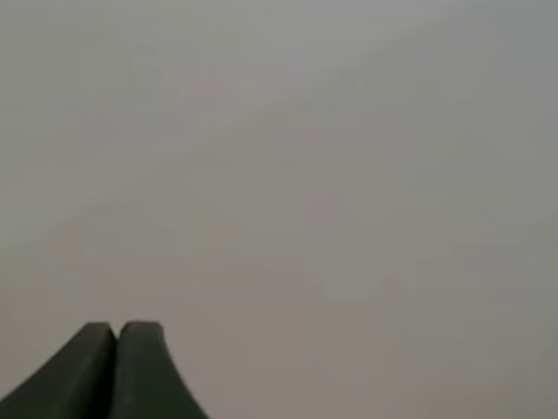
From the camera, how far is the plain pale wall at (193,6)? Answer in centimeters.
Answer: 33.1 centimeters
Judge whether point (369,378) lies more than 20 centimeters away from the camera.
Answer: yep
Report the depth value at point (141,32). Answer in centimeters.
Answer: 33.7 centimeters
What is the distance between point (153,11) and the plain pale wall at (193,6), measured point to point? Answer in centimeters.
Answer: 2.1 centimeters
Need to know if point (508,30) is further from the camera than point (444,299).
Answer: nope
